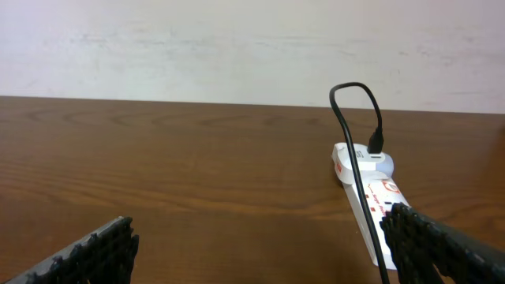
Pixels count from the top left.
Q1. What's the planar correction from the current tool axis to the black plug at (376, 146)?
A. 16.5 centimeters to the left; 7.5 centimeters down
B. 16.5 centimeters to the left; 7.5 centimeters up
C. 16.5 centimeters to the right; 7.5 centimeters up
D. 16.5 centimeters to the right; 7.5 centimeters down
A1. D. 16.5 centimeters to the right; 7.5 centimeters down

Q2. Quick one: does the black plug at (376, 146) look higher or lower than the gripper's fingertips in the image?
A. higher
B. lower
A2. A. higher

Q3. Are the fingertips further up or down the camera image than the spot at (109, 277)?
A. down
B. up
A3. B. up

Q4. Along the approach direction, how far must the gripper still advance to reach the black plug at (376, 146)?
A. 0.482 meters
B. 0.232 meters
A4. B. 0.232 meters

